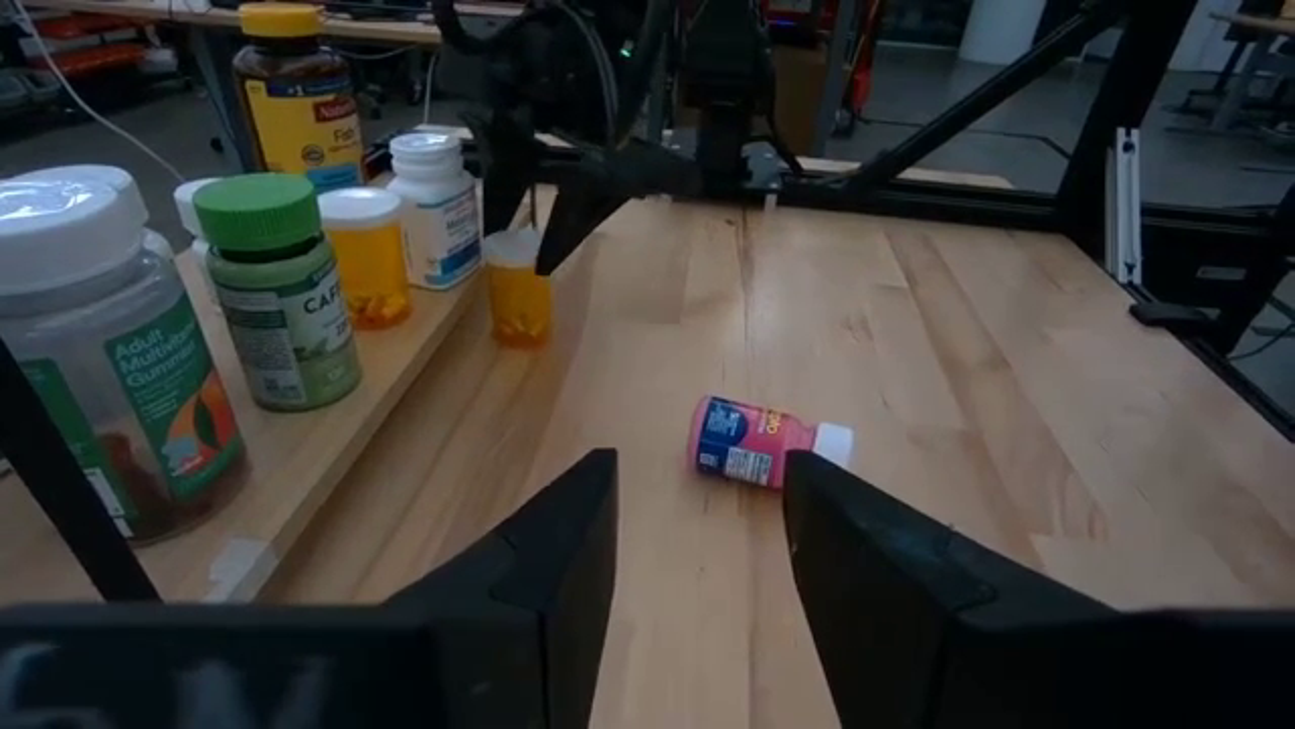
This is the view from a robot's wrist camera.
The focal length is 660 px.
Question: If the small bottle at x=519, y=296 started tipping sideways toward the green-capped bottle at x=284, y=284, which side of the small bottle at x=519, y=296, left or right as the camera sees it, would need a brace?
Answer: left

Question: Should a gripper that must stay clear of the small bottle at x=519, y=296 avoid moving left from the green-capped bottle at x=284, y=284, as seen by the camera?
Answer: no

